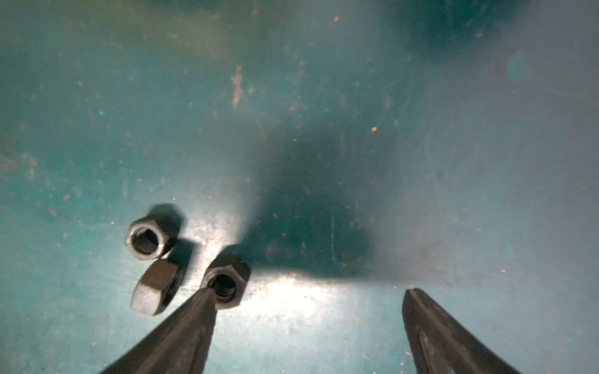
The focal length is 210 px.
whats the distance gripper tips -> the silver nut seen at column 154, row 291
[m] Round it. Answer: 0.07 metres
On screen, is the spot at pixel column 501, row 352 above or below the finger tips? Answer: Below
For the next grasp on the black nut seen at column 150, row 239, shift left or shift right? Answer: Left
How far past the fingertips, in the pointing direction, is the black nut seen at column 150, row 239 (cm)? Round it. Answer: 2 centimetres
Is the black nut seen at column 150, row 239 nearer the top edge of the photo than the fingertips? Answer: Yes
